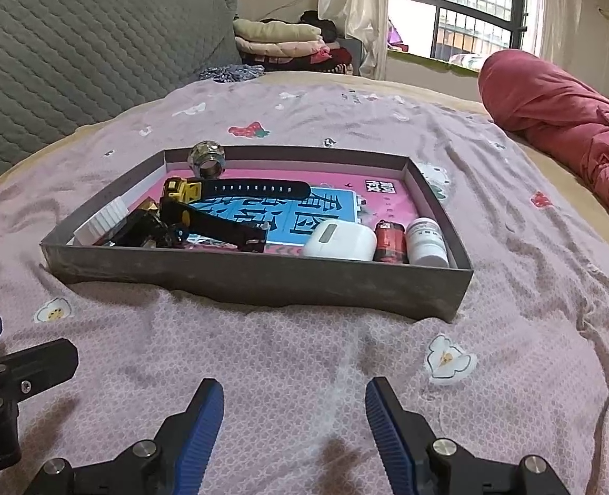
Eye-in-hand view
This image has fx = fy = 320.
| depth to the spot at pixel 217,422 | 101 mm. |
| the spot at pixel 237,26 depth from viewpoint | 1579 mm. |
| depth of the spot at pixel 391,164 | 361 mm. |
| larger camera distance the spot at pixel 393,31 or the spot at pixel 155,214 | The spot at pixel 393,31. |
